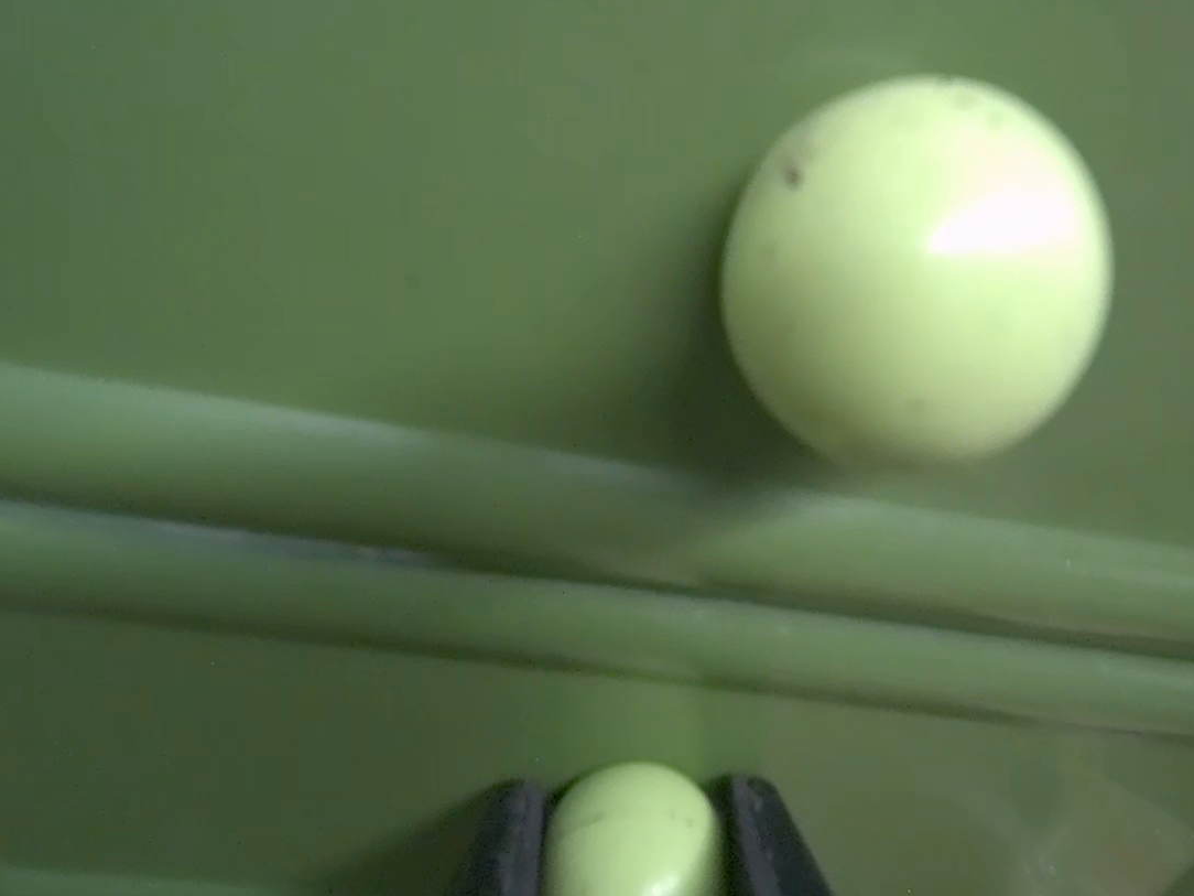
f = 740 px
Operator: Want the pale green knob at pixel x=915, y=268 farther from the image centre? Push it from which side, right or left?
Robot: left
Operator: Gust hitting the top drawer at pixel x=174, y=121 on its centre-facing side: would it move left or right in the photo?
Robot: left
